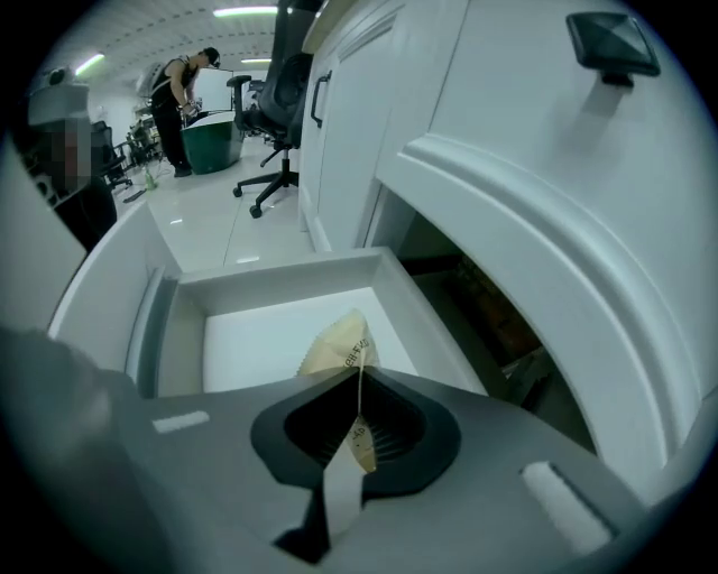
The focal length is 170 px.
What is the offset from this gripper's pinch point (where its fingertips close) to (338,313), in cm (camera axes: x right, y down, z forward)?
(-1.8, -2.0, 8.4)

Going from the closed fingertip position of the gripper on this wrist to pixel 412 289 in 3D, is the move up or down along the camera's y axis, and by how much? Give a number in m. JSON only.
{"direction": "up", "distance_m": 0.048}

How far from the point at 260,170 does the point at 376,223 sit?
1.765 meters

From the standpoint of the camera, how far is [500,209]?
5.6 centimetres

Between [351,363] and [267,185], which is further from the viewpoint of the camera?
[267,185]

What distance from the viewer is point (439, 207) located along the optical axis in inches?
3.45

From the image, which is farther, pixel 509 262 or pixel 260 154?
pixel 260 154

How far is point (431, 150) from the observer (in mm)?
81

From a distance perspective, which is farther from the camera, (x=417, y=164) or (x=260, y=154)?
(x=260, y=154)

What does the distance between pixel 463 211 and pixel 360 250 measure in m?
0.128

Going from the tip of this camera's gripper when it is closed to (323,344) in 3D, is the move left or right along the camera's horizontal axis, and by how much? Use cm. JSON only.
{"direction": "left", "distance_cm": 1.9}

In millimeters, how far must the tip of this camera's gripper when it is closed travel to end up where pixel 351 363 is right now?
1

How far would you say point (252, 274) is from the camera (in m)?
0.145

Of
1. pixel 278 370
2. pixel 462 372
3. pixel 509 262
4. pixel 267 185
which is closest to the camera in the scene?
pixel 509 262

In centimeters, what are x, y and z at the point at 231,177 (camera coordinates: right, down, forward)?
(-116.0, -96.7, 115.0)

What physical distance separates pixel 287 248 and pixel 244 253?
0.192 meters

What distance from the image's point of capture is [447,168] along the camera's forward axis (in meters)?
0.075

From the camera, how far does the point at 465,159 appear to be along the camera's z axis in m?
0.065

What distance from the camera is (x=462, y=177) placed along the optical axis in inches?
2.70

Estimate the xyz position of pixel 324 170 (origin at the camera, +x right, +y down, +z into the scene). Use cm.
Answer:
(-7.3, -23.2, 30.2)

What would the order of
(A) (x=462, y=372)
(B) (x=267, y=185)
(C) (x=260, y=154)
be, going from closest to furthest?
(A) (x=462, y=372) < (B) (x=267, y=185) < (C) (x=260, y=154)

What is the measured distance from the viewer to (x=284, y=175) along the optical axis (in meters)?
0.910

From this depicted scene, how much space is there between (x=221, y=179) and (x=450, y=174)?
1881 millimetres

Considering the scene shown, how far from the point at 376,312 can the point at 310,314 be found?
0.077 meters

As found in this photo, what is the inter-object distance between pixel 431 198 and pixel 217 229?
1.024 metres

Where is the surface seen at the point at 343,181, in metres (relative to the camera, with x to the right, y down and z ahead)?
(-0.024, -0.148, 0.217)

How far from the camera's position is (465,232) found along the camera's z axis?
76 mm
